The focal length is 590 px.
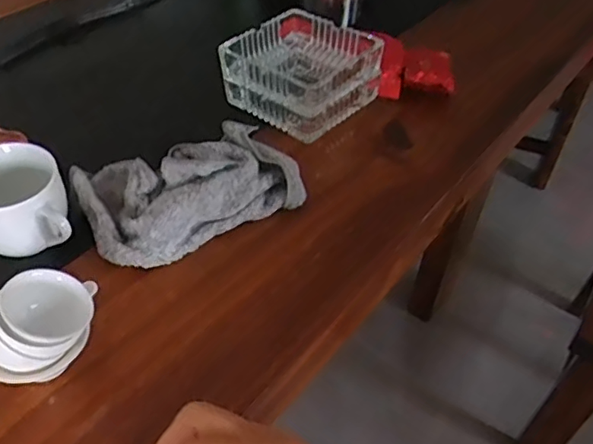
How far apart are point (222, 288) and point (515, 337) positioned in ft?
3.302

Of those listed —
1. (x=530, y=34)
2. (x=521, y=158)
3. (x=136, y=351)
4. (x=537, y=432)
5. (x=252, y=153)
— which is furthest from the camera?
(x=521, y=158)

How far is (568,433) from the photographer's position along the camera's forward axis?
38.10 inches

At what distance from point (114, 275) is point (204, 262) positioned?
0.069m

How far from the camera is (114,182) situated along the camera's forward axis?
0.508m

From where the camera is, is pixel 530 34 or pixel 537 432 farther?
pixel 537 432

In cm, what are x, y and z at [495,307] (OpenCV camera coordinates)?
(44.1, 19.0, 130.6)

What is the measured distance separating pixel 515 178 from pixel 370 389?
2.520 ft

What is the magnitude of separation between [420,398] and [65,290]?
2.995 ft

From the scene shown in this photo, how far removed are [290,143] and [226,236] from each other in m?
0.138

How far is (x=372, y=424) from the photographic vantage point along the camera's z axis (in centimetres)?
109.1

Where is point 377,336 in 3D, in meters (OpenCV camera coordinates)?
(0.175, 0.247, 1.273)

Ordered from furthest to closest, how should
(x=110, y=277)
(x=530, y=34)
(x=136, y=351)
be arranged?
(x=530, y=34) → (x=110, y=277) → (x=136, y=351)

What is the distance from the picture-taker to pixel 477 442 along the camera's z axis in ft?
3.615

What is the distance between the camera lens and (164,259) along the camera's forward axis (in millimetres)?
456

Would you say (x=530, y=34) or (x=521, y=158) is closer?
(x=530, y=34)

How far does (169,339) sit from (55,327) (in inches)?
3.04

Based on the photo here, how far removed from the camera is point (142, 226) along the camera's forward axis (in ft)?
1.492

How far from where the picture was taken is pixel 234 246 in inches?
19.01

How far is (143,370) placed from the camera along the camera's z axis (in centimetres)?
39.8

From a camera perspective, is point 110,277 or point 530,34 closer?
point 110,277

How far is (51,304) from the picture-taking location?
374 mm

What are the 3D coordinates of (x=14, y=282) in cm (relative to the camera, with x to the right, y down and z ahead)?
(-17.4, 3.7, 36.5)
